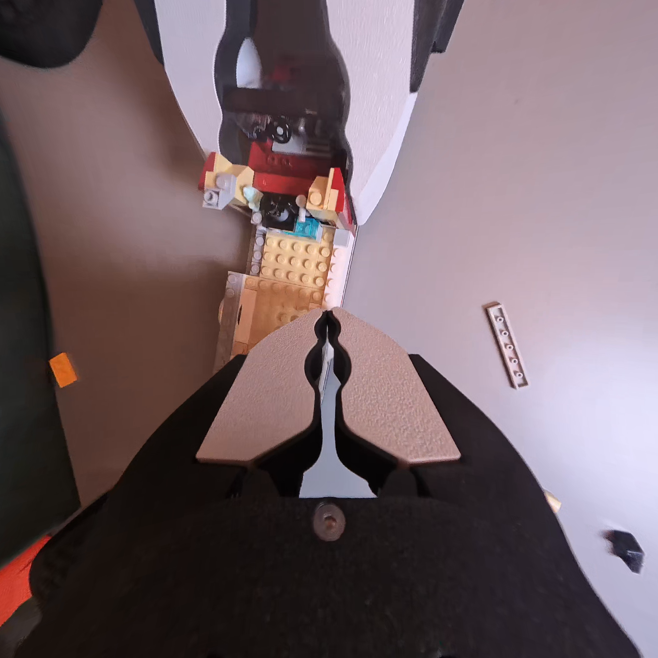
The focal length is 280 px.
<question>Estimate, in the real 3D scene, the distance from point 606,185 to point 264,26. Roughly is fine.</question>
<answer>0.21 meters</answer>
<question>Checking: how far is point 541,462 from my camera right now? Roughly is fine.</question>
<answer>0.15 meters</answer>
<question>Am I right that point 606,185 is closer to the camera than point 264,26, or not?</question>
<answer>yes</answer>
